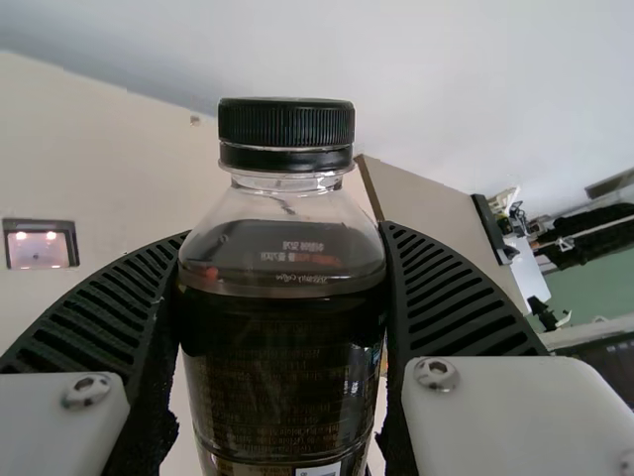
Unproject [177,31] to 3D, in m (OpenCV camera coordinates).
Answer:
(-0.188, -0.269, 0.515)

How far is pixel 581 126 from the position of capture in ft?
3.862

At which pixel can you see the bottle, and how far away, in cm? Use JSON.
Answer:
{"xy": [282, 347], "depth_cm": 9.2}

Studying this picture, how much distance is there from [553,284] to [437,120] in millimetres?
2677

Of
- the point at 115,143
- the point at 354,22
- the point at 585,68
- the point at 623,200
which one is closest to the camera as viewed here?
the point at 115,143

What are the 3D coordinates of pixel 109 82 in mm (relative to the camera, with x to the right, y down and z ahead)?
(-304, -218, 561)

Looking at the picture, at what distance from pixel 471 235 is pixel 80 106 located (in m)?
1.348

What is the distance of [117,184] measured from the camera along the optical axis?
1.554 feet

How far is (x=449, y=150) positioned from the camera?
1.122 metres

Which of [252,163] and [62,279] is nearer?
[252,163]

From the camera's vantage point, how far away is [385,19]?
57.9 centimetres

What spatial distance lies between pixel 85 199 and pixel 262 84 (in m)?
0.348

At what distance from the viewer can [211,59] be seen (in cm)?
57.4

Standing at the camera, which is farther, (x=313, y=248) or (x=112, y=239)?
(x=112, y=239)

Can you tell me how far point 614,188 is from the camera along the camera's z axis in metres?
2.108

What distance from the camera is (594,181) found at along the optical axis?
73.24 inches

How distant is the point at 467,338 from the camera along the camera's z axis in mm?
80

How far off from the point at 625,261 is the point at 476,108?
256.4cm
